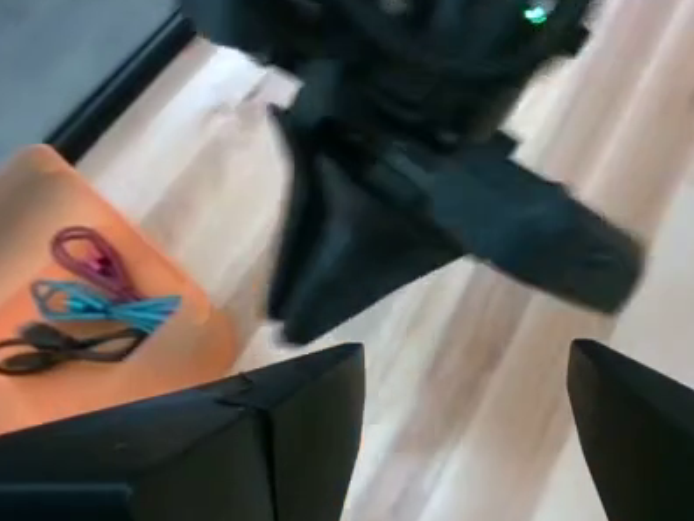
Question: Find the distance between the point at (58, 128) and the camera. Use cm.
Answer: ~46.9 cm

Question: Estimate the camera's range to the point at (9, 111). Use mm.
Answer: ~2179 mm

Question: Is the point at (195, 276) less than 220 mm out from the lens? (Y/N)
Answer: N

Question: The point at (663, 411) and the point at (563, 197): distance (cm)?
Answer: ~6.7 cm

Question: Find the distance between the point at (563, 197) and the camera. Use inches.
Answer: ~4.9 in

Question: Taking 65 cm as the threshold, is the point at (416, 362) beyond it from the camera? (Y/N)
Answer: N

